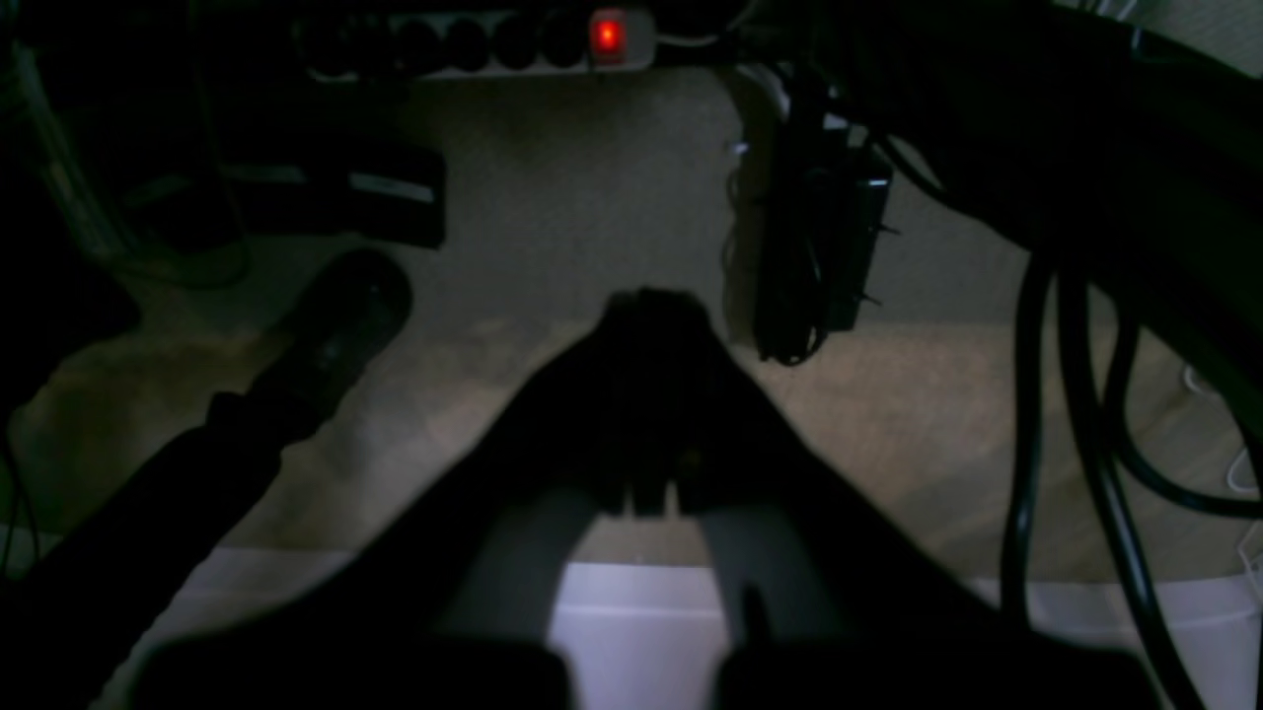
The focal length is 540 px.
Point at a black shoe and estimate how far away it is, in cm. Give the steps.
Location: (348, 317)
Edge pixels: (284, 396), (392, 261)
Span in pixels = sqrt((392 - 284)**2 + (396 - 261)**2) = 173 px
Physical span ~ 23.1 cm
Distance from the camera = focal length * physical span / span in pixels = 540 * 23.1 / 173 = 72.1 cm
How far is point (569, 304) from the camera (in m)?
0.725
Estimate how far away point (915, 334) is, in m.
0.746
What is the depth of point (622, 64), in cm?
46.1
